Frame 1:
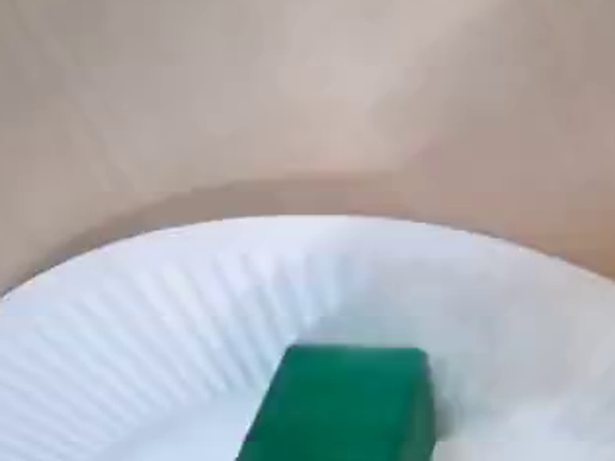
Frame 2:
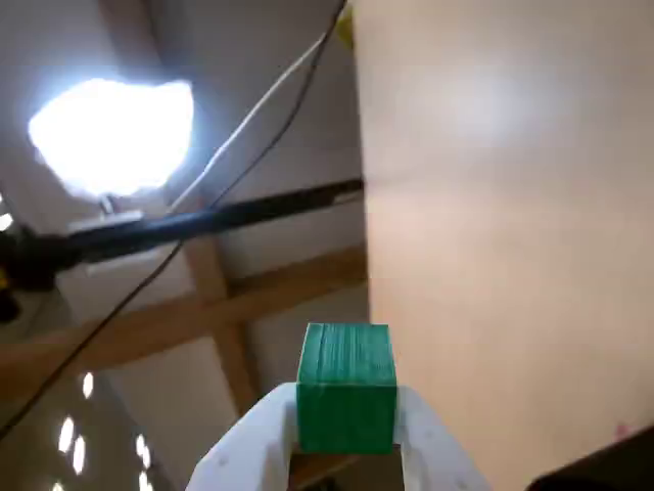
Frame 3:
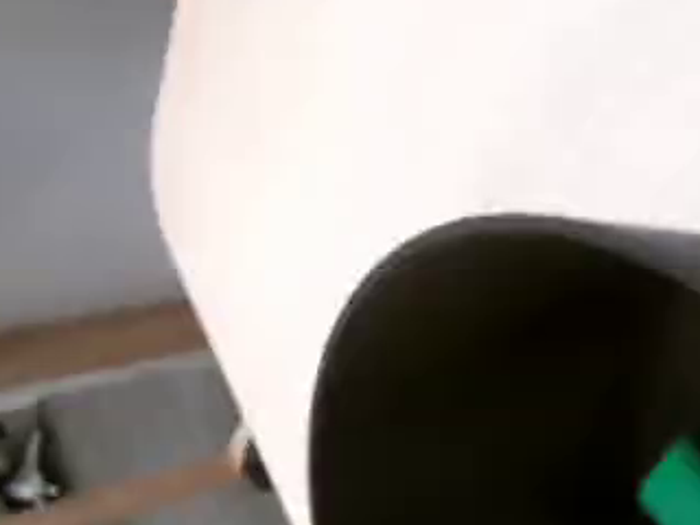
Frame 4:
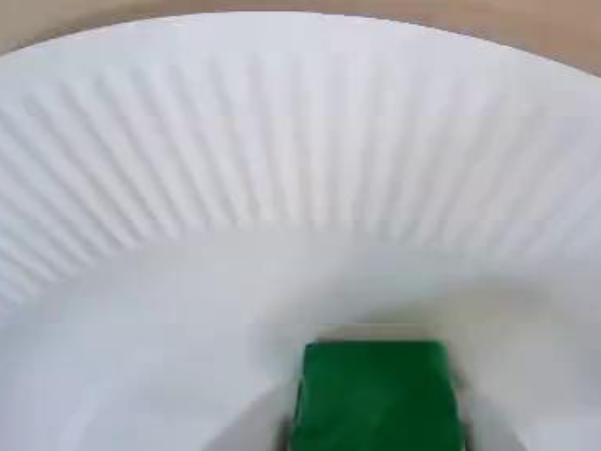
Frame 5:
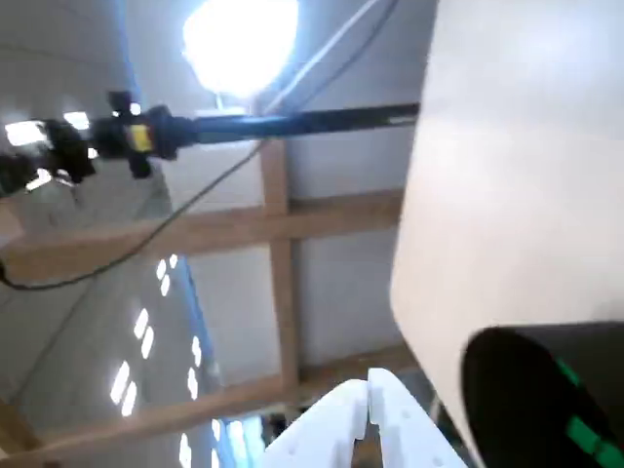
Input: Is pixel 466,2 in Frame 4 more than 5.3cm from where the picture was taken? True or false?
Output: True
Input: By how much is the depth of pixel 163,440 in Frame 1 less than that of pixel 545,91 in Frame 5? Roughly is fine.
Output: 10cm
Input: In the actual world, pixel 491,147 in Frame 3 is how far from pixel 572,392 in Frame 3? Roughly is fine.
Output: 8cm
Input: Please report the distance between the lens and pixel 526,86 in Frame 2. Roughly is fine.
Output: 21cm
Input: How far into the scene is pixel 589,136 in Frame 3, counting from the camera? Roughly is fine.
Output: 22cm
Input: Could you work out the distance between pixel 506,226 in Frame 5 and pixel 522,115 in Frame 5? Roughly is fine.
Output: 9cm
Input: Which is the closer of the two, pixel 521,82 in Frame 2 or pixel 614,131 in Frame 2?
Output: Pixel 614,131 in Frame 2
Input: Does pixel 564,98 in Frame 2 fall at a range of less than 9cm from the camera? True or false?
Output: False
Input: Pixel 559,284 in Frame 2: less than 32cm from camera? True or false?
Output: True
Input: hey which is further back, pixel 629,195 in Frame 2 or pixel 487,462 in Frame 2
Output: Pixel 487,462 in Frame 2
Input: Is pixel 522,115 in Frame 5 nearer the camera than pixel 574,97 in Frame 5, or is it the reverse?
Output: Pixel 574,97 in Frame 5
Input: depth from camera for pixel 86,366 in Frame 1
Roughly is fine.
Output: 13cm
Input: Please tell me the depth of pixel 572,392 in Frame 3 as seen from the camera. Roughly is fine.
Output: 21cm
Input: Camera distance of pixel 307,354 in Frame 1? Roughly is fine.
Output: 12cm
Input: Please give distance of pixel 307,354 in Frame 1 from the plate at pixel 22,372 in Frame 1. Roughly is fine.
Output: 6cm
